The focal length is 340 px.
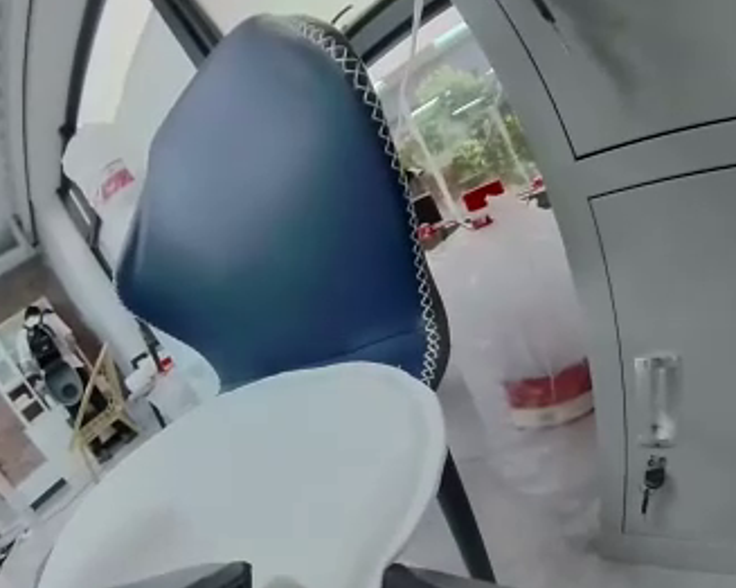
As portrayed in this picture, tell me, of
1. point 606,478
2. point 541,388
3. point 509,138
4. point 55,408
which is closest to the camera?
point 606,478

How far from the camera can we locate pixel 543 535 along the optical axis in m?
0.463

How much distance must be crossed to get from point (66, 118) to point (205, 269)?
10.317 feet

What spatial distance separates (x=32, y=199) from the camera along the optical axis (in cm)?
260.0

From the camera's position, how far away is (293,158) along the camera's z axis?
0.293 meters

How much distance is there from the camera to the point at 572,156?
26.5 centimetres

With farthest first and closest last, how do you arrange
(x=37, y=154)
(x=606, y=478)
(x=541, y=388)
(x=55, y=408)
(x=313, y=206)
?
(x=55, y=408) → (x=37, y=154) → (x=541, y=388) → (x=606, y=478) → (x=313, y=206)

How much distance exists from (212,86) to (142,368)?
1866 mm

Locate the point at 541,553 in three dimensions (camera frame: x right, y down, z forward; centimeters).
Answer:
(31.0, 40.2, 43.6)

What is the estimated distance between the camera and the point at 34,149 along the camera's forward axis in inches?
84.00

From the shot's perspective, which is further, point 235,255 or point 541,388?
point 541,388

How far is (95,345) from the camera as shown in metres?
3.235

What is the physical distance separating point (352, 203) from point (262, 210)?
10.4 cm

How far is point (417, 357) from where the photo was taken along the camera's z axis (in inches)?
11.17

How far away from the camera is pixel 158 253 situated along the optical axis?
44.3 centimetres

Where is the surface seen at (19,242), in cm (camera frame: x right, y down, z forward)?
(-393.6, -92.3, 289.6)

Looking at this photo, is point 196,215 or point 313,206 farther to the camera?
point 196,215

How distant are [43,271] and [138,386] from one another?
3.027m

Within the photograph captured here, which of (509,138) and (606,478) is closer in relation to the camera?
(606,478)

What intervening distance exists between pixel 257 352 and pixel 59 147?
3503 millimetres

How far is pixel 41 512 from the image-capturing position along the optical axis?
1.939 metres

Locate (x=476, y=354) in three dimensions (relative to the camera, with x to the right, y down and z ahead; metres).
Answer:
(0.178, 0.093, 0.550)

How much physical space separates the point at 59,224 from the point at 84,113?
4.550 feet
